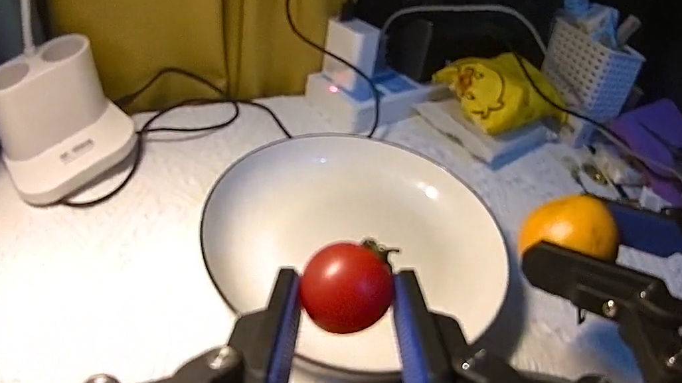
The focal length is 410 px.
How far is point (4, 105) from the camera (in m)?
0.201
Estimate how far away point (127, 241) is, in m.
0.220
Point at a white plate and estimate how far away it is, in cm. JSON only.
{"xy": [321, 192], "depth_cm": 27.5}
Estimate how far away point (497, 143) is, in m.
0.346
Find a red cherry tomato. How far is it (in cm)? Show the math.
Location: (346, 288)
Edge pixels: (299, 282), (394, 290)
Size in pixels = √((394 − 299)² + (290 − 282)²) = 95 px
Physical size ≈ 2.7 cm
Depth = focal length × physical size ÷ size in pixels = 410 × 2.7 ÷ 95 = 11.7 cm
